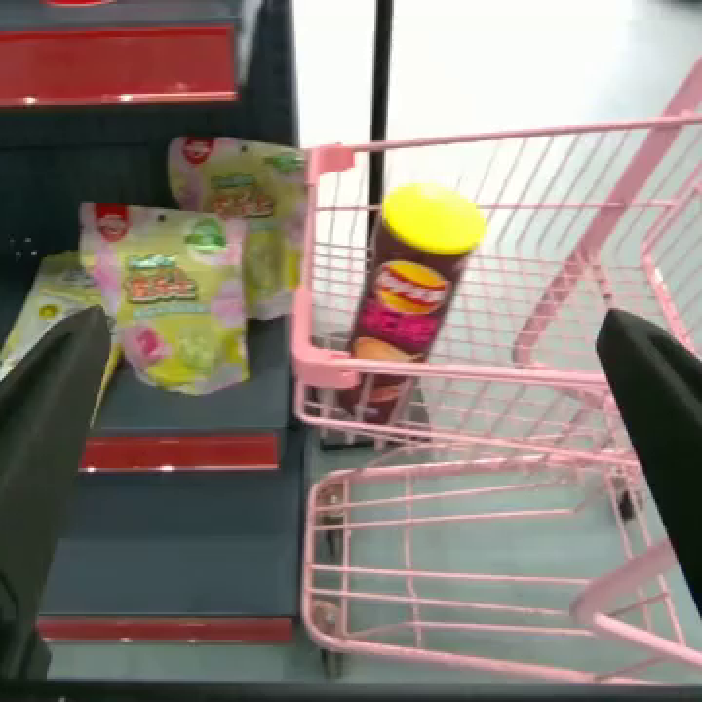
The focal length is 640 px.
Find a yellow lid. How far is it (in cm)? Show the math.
Pixel: (431, 217)
Opposite edges: (388, 197), (479, 242)
Apparent span = √((479 - 388)² + (242 - 197)²) = 102 px
Real span ≈ 6.9 cm
Depth = focal length · real span / apparent span = 640 · 6.9 / 102 = 43.3 cm
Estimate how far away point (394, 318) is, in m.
0.47
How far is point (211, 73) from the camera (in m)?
0.38
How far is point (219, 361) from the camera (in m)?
0.69
